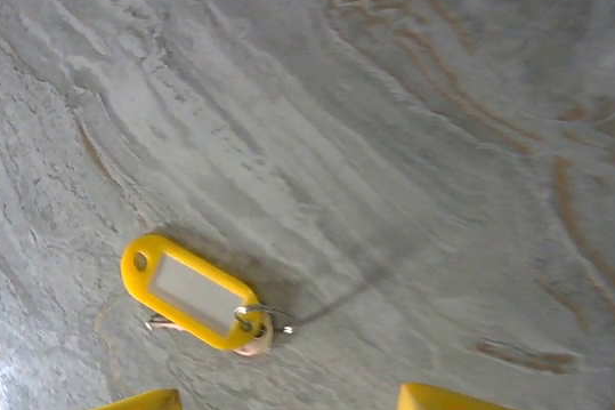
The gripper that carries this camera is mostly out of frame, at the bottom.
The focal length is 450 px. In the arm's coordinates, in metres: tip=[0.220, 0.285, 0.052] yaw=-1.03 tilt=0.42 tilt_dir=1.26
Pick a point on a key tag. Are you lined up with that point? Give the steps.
Key tag: at (194, 298)
Going straight down, the gripper lands at: (325, 346)
Gap right in the picture ≈ -0.039 m
Gap up in the picture ≈ 0.012 m
Picture right, in the arm's axes = (cos(yaw), sin(yaw)) = (cos(-1.03), sin(-1.03)) = (0.515, -0.857)
Picture up, in the arm's axes = (-sin(yaw), cos(yaw)) = (0.857, 0.515)
Move = gap right · picture right + gap up · picture up = -0.039 · (0.515, -0.857) + 0.012 · (0.857, 0.515) = (-0.010, 0.040) m
New position = tip + move = (0.220, 0.285) + (-0.010, 0.040) = (0.210, 0.325) m
Length of the move = √((-0.010)² + 0.040²) = 0.041 m
Lined up (within 0.02 m)? 0.041 ≥ 0.02, so no
